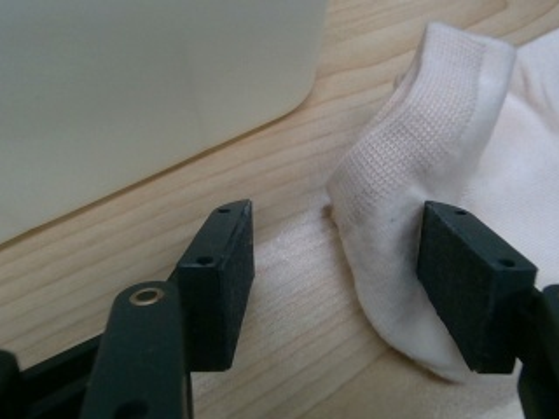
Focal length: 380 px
The depth of point (255, 309) is 108 millimetres.
Given point (437, 170) and the sock seen at (542, 164), the farther one from the lens is the sock seen at (542, 164).
The distance from the camera to point (304, 34) is 113 millimetres.
The depth of point (130, 309) is 63 millimetres.
Relative to the camera, point (421, 323) sits at a depth of 90 millimetres.
The distance from the camera to point (275, 398) is 96 millimetres.
In camera coordinates, point (39, 72) has a depth of 79 millimetres.
